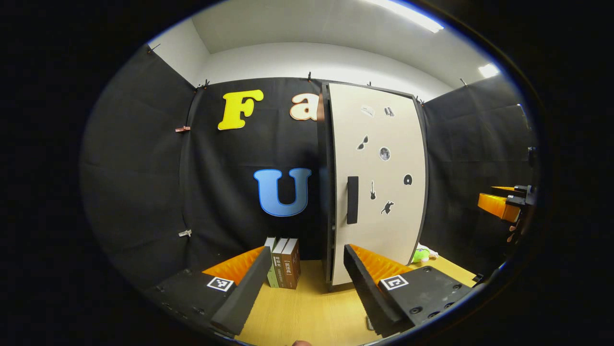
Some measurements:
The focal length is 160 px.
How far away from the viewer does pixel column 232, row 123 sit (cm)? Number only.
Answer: 80.7
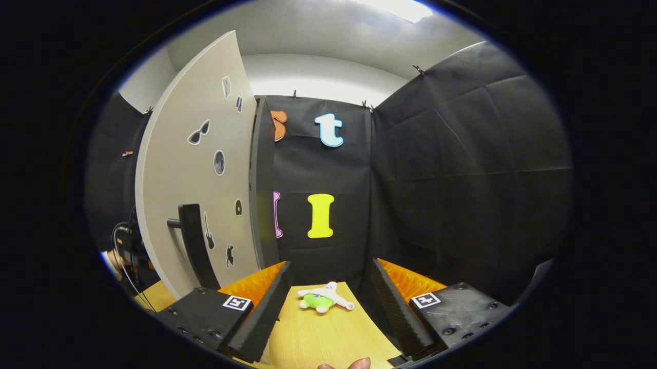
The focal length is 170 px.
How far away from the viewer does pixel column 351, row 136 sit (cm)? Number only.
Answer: 54.6
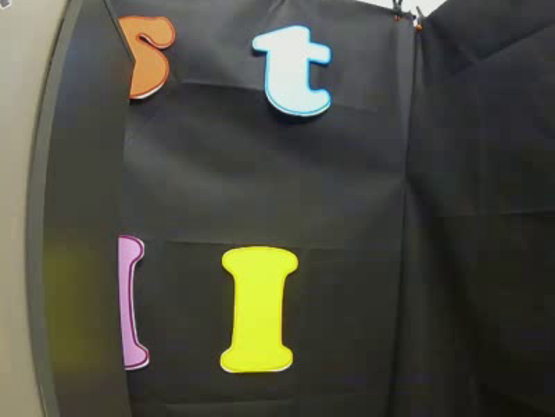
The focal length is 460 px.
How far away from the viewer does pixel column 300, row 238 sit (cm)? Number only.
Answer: 48.7
